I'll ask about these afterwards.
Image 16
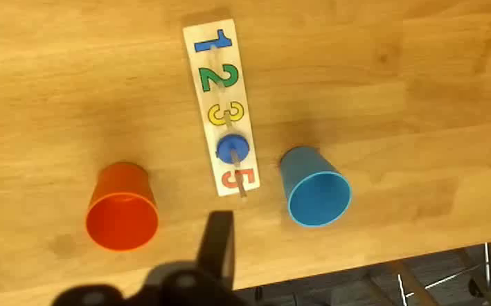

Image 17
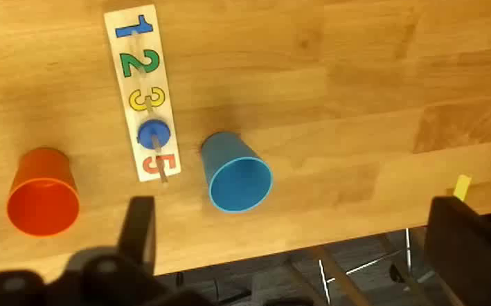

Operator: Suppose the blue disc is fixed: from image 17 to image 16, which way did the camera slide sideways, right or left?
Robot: left
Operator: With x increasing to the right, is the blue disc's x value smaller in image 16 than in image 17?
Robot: no
